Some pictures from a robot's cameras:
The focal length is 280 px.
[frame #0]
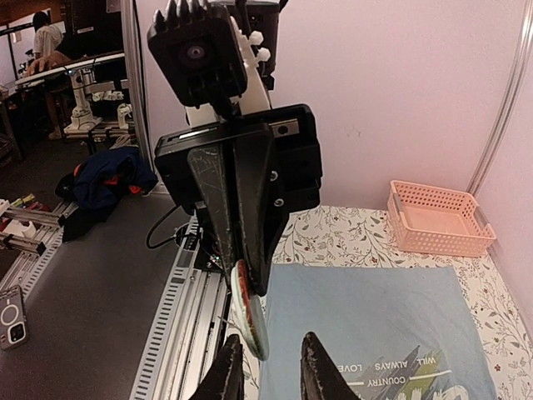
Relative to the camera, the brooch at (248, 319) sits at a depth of 9 cm.
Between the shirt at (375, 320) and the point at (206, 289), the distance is 35 cm.
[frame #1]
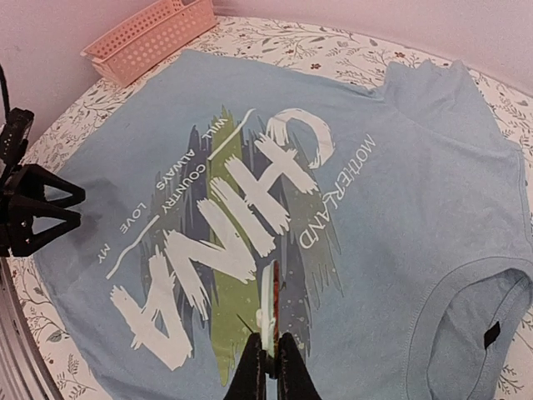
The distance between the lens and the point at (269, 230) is 27 cm.
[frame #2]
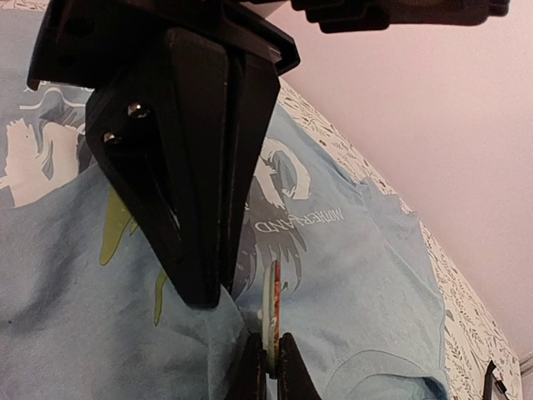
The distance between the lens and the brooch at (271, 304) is 9 cm.
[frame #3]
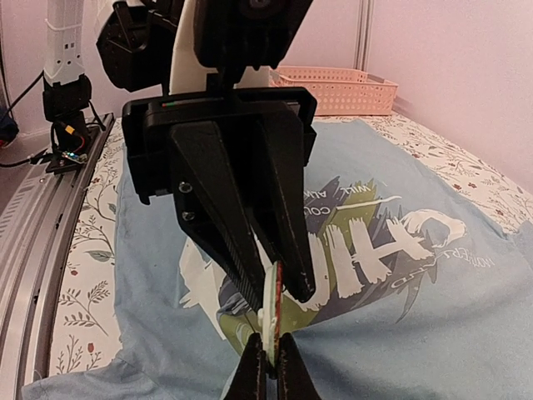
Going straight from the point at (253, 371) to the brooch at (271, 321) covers 2 cm.
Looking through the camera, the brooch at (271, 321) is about 9 cm away.
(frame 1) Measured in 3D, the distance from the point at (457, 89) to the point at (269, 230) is 33 cm.
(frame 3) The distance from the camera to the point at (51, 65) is 31 cm.
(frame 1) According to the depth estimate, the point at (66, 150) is 44 cm from the camera.
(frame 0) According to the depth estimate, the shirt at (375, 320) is 50 cm from the camera.
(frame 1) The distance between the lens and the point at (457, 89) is 32 cm.
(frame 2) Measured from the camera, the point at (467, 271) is 46 cm away.
